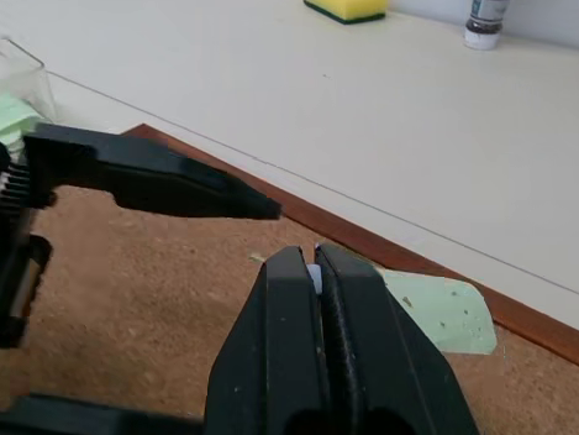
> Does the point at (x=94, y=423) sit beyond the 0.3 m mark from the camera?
nope
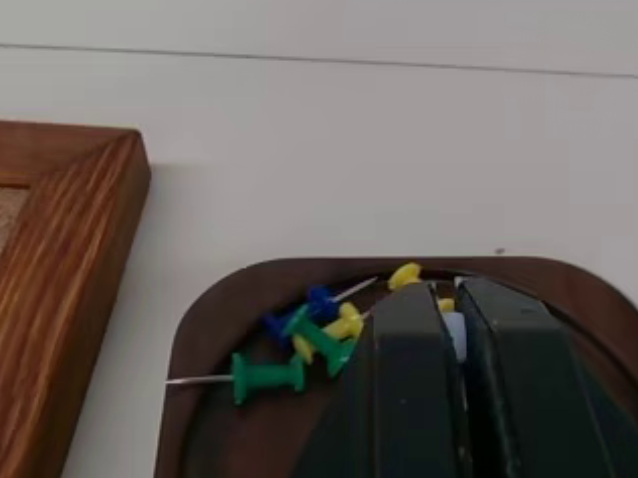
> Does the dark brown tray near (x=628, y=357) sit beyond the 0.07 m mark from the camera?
yep
